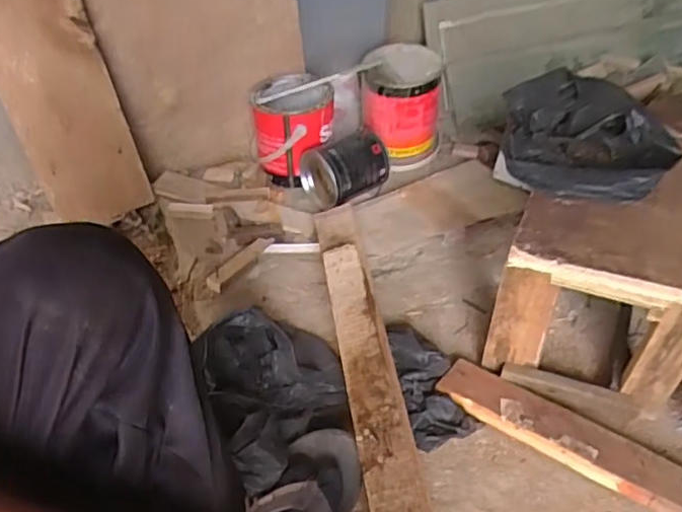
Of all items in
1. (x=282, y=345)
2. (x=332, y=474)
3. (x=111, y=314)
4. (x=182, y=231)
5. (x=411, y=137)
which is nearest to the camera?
(x=111, y=314)

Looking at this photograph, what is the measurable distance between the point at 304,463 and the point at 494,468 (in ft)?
0.784

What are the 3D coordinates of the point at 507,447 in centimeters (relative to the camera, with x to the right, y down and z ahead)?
(20.7, 24.2, 77.7)

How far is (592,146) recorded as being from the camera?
2.883 ft

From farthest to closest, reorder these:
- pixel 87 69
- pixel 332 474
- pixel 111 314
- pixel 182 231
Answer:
pixel 182 231
pixel 87 69
pixel 332 474
pixel 111 314

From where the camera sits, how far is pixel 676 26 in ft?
4.752

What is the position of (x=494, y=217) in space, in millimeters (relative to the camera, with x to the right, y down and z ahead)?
(260, -63, 1102)

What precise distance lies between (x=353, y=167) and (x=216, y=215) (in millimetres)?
259

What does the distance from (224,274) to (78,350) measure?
2.154 ft

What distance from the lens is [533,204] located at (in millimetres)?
806

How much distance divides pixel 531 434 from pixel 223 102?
2.791 feet

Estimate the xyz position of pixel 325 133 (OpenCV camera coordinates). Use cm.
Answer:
(-3.1, -21.8, 114.7)

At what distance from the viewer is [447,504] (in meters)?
0.716

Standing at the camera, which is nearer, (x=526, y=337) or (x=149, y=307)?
(x=149, y=307)

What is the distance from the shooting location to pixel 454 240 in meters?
1.076

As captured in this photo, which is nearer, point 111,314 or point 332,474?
point 111,314

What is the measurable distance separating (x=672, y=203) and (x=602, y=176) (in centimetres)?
8.6

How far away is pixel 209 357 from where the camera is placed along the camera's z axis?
0.810 m

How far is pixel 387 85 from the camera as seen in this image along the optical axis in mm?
1179

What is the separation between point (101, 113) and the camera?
3.522 feet

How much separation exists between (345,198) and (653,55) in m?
0.763

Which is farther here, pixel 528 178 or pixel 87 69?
pixel 87 69

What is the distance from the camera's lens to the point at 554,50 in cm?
134.5
